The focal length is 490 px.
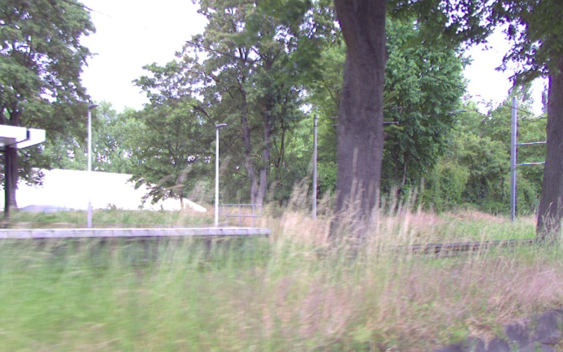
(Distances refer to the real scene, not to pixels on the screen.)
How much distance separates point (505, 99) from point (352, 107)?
55317 millimetres

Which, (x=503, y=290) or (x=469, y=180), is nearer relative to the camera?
(x=503, y=290)

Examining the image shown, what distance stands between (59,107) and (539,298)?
74.6 ft

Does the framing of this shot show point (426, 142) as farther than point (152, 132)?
Yes

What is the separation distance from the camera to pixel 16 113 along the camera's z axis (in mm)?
21326

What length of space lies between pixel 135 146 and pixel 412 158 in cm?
1863

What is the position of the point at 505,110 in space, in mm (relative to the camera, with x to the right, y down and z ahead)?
(23692, -6590, 56551)

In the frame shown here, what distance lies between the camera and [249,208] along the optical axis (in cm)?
2344

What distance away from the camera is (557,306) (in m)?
6.21

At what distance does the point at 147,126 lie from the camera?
85.8ft

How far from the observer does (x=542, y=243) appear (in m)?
10.8

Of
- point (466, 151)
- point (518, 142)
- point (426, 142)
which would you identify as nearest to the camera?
point (426, 142)

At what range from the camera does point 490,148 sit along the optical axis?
42876mm

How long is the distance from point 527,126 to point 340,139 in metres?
52.8

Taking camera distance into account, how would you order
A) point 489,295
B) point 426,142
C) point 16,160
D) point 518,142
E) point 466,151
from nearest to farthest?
point 489,295
point 16,160
point 426,142
point 466,151
point 518,142

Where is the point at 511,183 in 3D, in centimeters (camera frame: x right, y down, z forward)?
(2074, 83, 4769)

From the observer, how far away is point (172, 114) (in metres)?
21.6

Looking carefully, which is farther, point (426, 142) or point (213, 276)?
point (426, 142)

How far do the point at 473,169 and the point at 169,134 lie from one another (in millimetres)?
31432

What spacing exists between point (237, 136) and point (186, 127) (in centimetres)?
274

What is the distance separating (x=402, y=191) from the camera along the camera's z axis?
32194 mm

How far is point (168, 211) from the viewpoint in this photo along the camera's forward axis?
2080 centimetres

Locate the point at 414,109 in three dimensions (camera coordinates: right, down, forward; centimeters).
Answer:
(782, -374, 3081)
